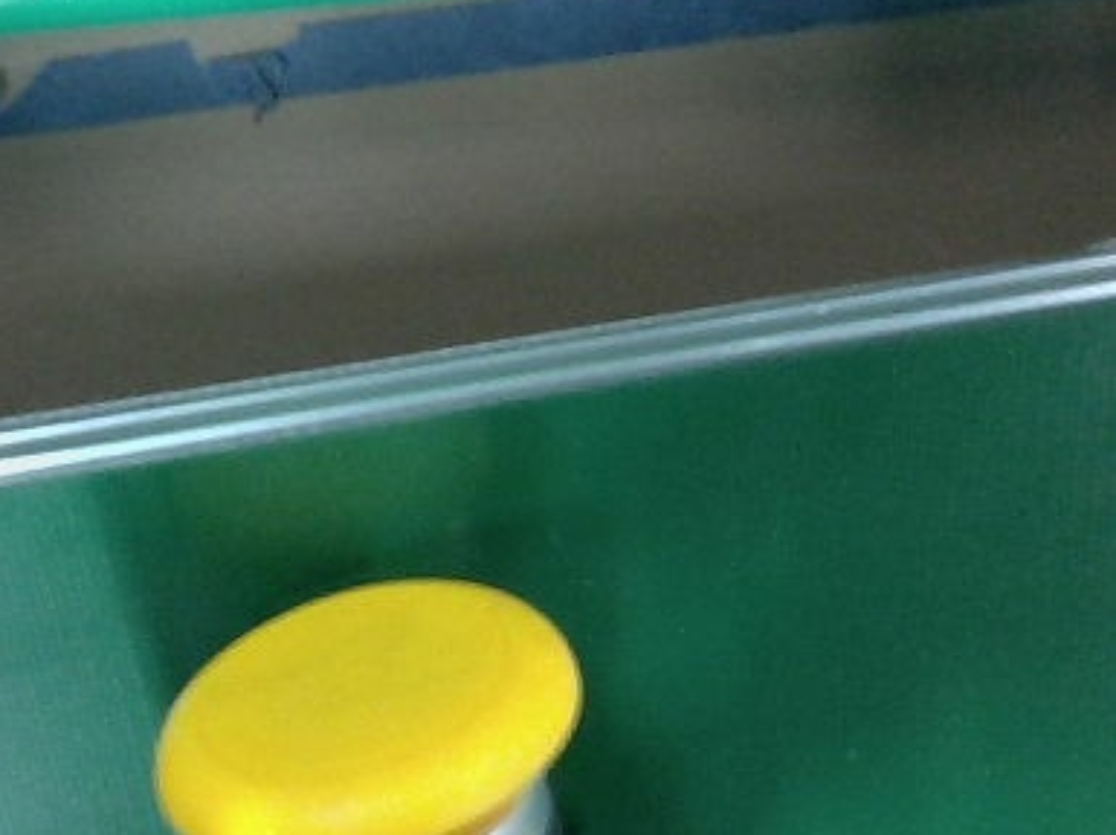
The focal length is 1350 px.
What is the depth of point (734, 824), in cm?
15.6
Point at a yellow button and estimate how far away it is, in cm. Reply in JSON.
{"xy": [375, 723], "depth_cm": 13.0}
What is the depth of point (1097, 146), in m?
0.20
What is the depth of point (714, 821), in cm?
15.6
